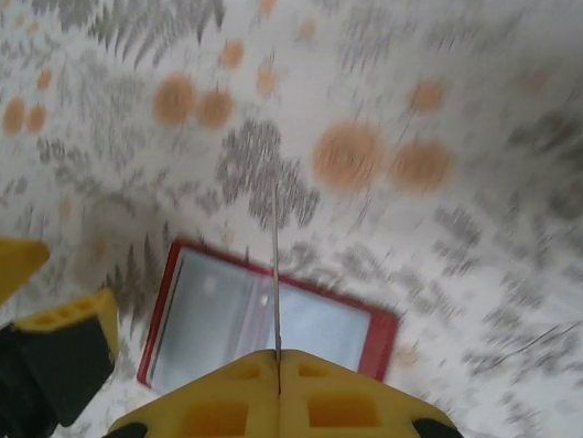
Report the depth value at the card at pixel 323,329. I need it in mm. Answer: around 242 millimeters
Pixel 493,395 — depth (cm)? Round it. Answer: around 20 centimeters
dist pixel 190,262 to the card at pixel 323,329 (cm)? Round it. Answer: around 10 centimeters
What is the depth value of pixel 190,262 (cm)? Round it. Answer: around 28 centimeters
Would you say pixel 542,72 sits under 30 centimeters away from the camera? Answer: yes
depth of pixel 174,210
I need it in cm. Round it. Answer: around 30 centimeters
